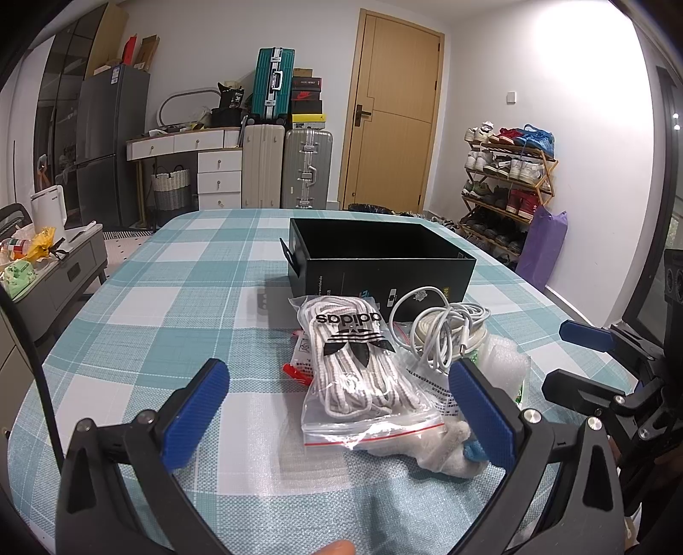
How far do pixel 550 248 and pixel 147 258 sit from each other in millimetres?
1668

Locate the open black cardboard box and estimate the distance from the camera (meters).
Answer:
[376,260], 0.209 meters

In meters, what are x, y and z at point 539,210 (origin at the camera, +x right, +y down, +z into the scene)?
(1.064, -0.392, 1.061)

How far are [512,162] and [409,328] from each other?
1550 millimetres

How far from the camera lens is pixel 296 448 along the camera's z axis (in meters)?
0.134

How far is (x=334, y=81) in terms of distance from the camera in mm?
1821

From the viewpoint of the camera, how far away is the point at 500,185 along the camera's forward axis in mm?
1493

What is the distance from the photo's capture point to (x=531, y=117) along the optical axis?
44.46 inches

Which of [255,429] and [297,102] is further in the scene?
[297,102]

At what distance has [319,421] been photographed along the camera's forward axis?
12.1 centimetres

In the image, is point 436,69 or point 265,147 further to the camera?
point 436,69

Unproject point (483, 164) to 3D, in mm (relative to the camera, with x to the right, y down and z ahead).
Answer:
(950, -789, 1413)

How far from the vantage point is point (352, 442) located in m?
0.112

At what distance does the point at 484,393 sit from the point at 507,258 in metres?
1.708

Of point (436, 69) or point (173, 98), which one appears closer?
point (173, 98)

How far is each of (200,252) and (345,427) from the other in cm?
34.0

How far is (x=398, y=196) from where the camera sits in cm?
253.1

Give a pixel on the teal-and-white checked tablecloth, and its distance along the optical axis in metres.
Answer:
(170,308), 0.231 metres

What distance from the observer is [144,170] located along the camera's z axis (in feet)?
5.165
